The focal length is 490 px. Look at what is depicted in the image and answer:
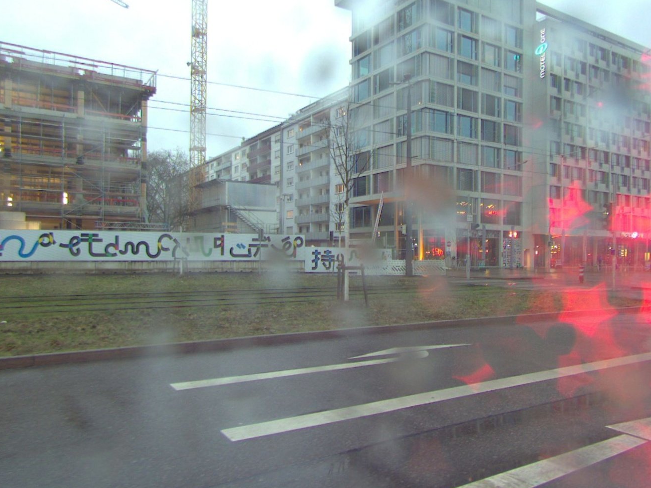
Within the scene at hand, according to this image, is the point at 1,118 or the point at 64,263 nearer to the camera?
the point at 64,263

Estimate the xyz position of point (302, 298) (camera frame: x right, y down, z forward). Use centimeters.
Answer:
(-72, 156, 1465)

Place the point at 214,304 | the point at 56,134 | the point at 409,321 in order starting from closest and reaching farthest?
the point at 409,321, the point at 214,304, the point at 56,134

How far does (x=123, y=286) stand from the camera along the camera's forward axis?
18389 mm

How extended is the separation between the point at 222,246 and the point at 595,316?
96.9 ft

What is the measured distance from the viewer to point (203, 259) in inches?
1449

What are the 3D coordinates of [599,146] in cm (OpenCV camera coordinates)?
(3898, -1341, 7322)

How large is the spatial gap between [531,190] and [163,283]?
192 ft

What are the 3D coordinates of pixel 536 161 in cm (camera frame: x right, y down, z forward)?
(2734, -1032, 6632)

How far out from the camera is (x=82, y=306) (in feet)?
39.5

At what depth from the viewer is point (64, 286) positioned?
18.1m

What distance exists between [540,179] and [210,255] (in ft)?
156

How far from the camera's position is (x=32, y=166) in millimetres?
40569

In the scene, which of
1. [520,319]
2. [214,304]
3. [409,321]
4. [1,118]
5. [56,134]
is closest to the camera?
[409,321]

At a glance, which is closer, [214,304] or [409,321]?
[409,321]

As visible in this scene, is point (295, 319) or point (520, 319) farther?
point (520, 319)

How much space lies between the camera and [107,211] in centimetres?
4172

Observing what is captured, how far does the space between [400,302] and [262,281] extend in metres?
9.84

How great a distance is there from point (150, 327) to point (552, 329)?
733 centimetres

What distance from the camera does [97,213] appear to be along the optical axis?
39.7 meters

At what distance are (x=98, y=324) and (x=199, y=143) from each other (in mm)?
59583

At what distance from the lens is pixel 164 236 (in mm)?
35346

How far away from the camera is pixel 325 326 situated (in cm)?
824
